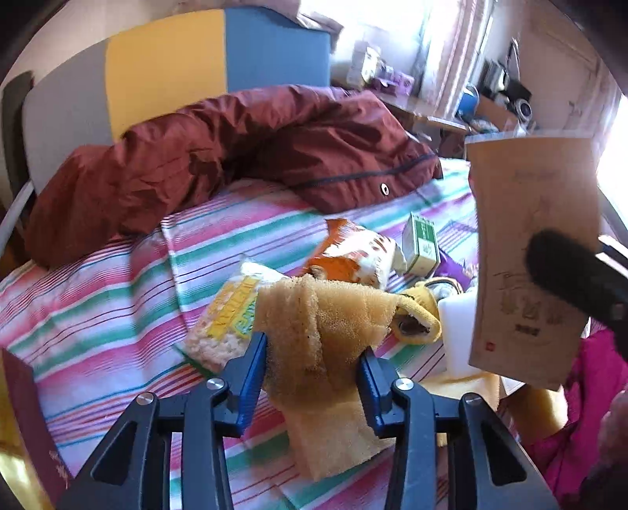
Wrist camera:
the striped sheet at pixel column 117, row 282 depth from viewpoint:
19 centimetres
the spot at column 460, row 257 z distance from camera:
27 centimetres
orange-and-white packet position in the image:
column 353, row 254
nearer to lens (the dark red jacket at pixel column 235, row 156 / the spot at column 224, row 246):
The spot at column 224, row 246
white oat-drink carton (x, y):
White oat-drink carton not visible
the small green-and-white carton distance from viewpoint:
23 centimetres
